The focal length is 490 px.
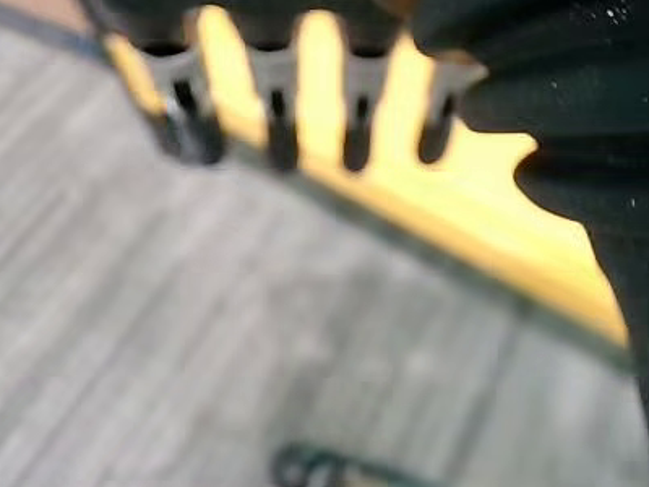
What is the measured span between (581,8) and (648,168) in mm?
21

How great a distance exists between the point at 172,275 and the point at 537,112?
547 mm

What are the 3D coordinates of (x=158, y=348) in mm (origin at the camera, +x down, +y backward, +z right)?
(116, -532, -185)

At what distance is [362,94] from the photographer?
135mm

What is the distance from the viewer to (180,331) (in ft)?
1.773

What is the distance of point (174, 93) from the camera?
125mm

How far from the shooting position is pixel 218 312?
550 mm

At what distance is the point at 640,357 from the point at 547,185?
0.111 feet

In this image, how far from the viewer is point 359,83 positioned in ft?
0.425

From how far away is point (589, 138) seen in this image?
64mm

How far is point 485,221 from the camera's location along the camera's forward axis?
375 millimetres

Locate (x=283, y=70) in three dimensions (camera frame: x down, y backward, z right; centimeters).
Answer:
(-4.3, -12.5, -1.1)

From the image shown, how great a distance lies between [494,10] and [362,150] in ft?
0.359

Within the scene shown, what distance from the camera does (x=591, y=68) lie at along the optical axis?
2.19 inches

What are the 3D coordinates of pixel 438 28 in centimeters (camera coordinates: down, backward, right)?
(-2.9, -6.8, 1.5)

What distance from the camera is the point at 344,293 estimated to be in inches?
22.09
